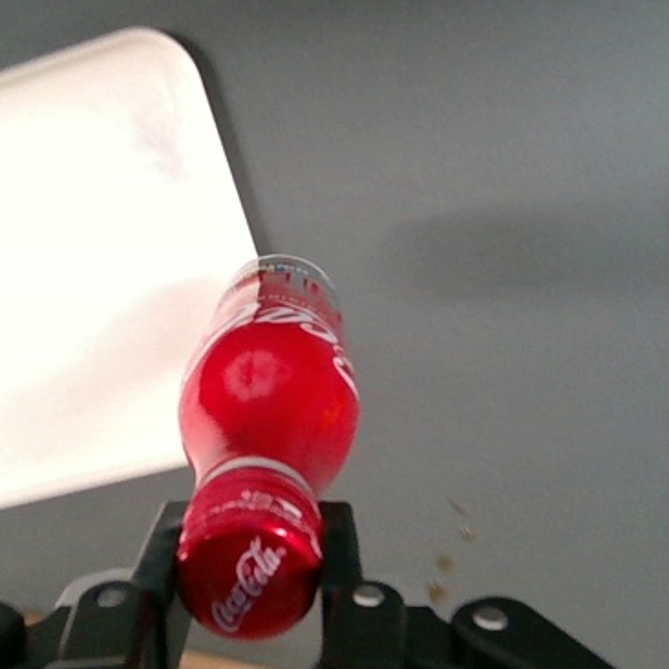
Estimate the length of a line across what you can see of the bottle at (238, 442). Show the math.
Real span ≈ 4.2 cm
Endpoints: (179, 428), (341, 468)
Apparent span = √((341 - 179)² + (468 - 428)²) = 167 px
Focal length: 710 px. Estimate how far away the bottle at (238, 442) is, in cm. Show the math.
Distance = focal length × real span / apparent span = 710 × 4.2 / 167 = 17.9 cm
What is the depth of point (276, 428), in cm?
16.4
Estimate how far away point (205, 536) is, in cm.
12.3
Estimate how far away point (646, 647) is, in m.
0.512
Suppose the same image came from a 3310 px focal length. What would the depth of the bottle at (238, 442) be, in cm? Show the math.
Distance = focal length × real span / apparent span = 3310 × 4.2 / 167 = 83.2 cm
